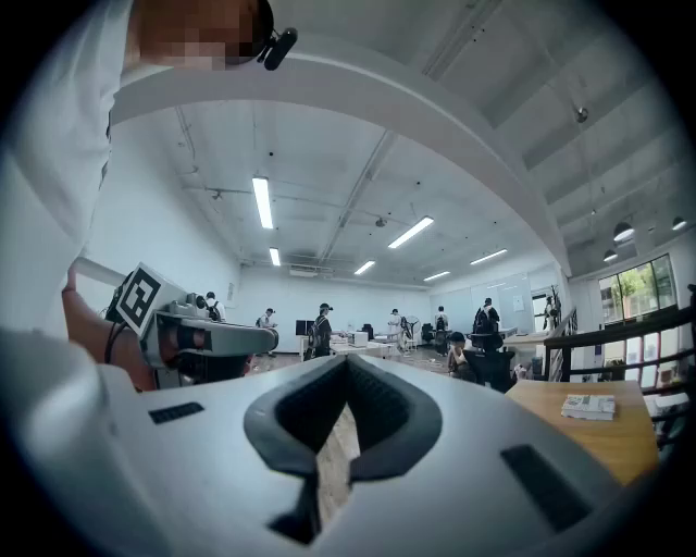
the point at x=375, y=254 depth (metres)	5.69
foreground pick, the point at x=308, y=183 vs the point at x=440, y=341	point at x=308, y=183
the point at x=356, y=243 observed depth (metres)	4.88
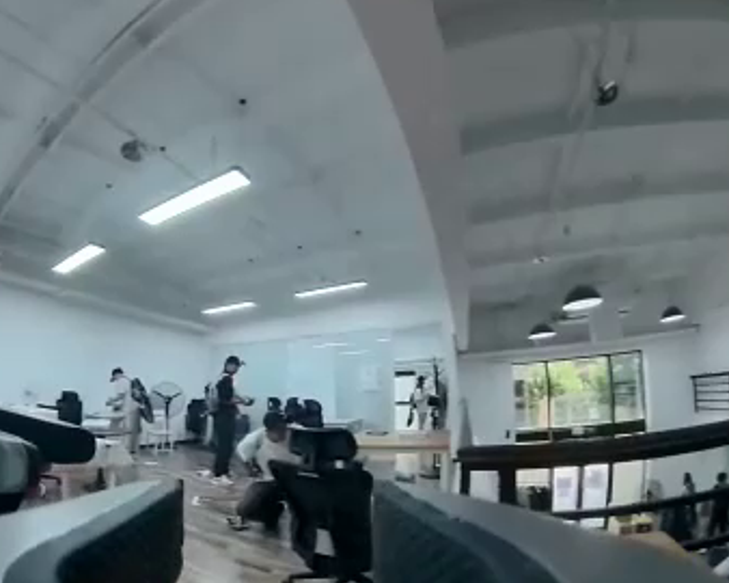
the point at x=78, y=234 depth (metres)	3.66
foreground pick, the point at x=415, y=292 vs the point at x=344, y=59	point at x=344, y=59
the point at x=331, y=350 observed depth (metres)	5.57
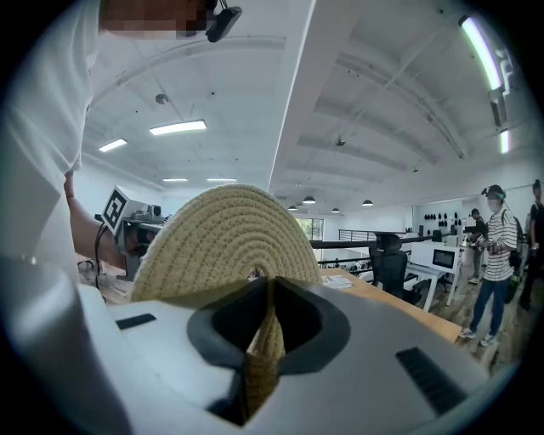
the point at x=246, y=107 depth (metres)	2.27
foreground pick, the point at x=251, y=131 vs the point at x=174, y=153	point at x=251, y=131
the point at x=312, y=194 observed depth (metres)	6.51
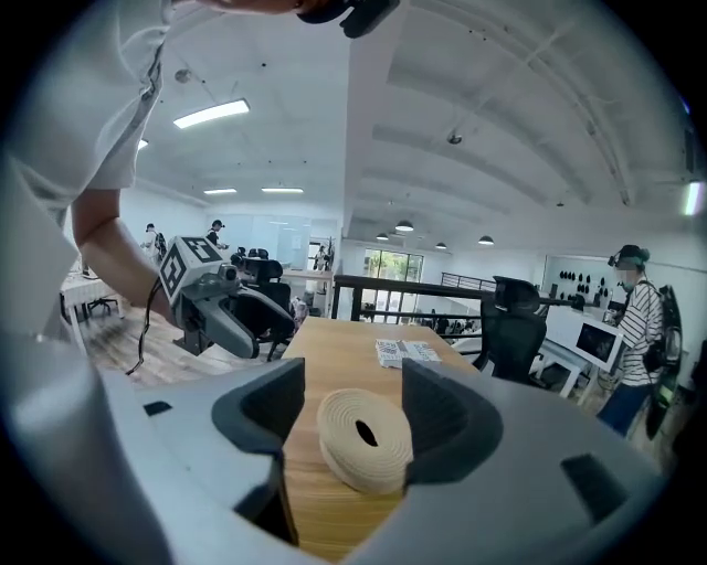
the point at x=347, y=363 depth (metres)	0.59
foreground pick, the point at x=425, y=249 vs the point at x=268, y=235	point at x=268, y=235
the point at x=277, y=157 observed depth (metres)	3.59
